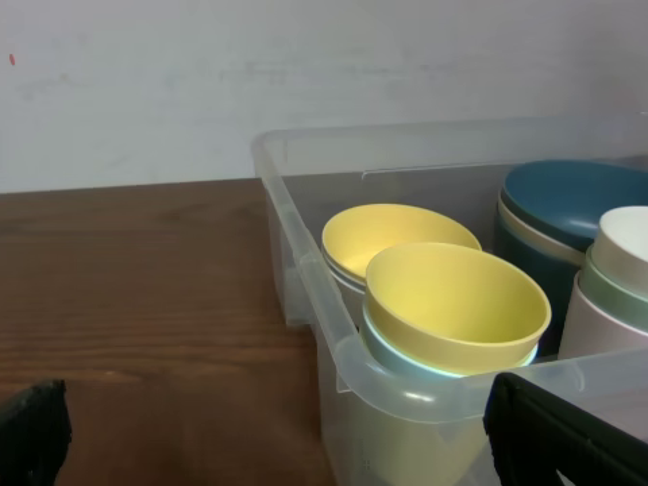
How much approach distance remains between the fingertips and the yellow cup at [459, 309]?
0.112 m
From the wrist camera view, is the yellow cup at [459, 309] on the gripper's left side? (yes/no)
no
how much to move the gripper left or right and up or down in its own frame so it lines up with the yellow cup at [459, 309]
right 0.096 m, down 0.053 m
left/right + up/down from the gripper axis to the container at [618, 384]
right 0.122 m, down 0.037 m
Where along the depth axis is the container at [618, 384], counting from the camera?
0.150 m
